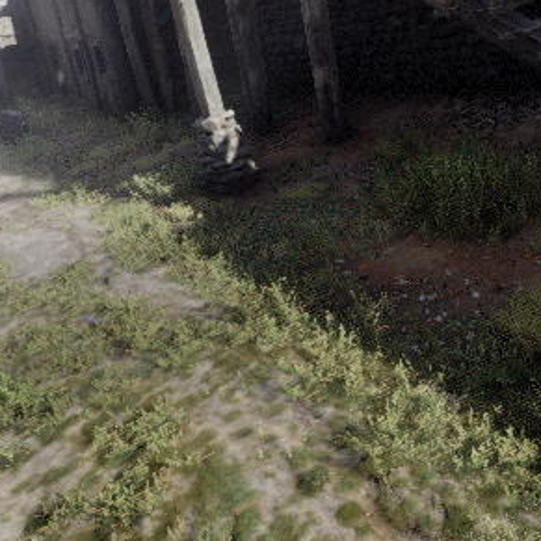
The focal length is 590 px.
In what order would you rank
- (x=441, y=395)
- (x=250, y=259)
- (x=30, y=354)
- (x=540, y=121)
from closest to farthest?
(x=441, y=395), (x=30, y=354), (x=250, y=259), (x=540, y=121)

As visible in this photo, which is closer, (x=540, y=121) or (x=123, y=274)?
(x=123, y=274)

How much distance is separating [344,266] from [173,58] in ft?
46.0

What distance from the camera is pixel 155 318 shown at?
6.07 m

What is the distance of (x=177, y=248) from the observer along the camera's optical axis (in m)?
7.74

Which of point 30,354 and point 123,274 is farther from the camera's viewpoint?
point 123,274

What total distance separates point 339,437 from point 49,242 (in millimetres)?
6370

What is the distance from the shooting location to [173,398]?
5033 millimetres

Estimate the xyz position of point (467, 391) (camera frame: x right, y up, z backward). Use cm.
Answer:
(133, -80, -459)

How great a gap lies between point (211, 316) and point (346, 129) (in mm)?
5849

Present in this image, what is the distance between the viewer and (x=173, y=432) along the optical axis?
4713 millimetres

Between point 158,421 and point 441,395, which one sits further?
point 158,421

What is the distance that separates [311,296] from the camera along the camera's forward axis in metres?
6.15

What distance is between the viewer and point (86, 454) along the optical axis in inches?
185

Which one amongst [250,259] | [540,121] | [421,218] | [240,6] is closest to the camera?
[421,218]

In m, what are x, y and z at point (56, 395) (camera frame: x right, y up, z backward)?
(-1.99, -1.13, -5.46)

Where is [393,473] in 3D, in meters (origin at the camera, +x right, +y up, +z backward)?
(0.70, -1.19, -3.98)

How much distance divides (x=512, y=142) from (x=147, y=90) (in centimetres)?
1038

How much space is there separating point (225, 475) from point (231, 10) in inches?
391

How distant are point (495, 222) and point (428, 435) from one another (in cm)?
328

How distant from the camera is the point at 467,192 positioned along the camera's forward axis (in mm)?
7070

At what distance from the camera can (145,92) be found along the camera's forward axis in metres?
15.9

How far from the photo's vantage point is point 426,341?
206 inches
